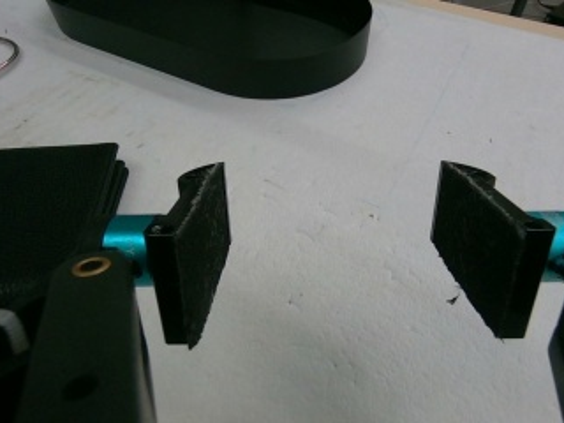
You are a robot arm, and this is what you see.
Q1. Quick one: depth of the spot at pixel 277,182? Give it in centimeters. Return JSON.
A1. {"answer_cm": 21.5}

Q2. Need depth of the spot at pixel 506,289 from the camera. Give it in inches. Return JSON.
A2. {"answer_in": 3.0}

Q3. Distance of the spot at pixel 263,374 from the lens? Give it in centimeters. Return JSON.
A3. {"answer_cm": 14.9}

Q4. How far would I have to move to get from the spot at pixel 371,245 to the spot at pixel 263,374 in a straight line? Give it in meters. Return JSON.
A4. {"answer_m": 0.077}

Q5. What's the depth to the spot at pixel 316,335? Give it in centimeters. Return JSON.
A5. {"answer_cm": 15.8}

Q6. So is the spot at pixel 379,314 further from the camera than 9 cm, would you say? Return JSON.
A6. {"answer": true}

